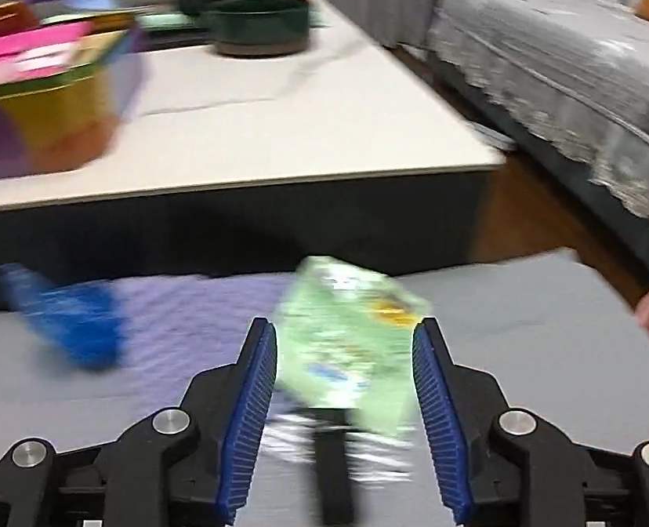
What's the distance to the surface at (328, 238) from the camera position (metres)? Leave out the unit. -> 0.351
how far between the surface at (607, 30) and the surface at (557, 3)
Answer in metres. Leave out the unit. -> 0.326
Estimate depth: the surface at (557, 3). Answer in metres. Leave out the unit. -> 1.109
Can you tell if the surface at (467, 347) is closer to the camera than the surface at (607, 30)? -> Yes.
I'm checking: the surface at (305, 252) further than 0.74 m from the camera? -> No.
